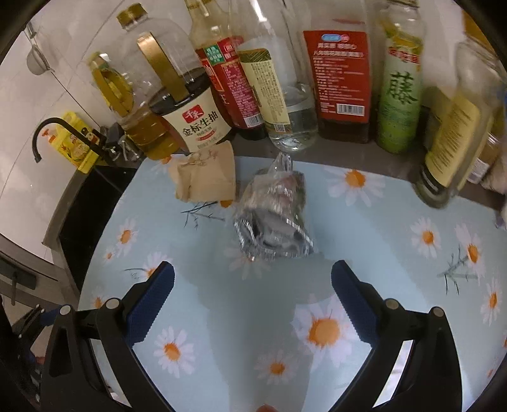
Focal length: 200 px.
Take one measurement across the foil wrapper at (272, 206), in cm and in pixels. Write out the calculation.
Real span ≈ 5.6 cm
Edge pixels: (236, 212), (305, 202)
Span in pixels = √((305 - 236)² + (212 - 202)²) = 70 px
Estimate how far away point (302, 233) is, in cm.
13.8
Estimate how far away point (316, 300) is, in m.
0.147
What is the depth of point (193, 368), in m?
0.144
